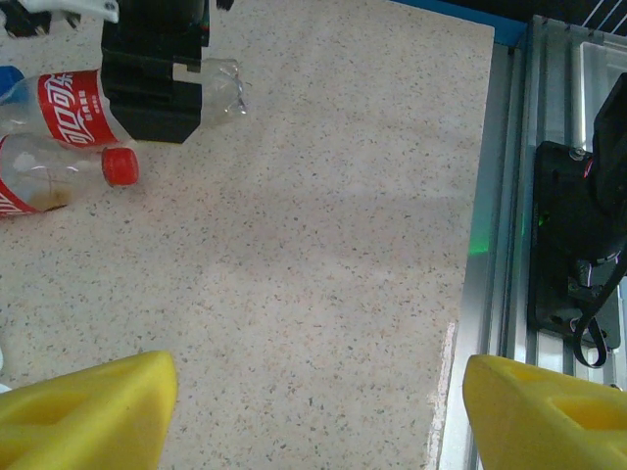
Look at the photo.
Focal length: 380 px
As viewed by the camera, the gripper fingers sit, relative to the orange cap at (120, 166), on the right.
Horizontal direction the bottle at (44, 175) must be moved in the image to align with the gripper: right.
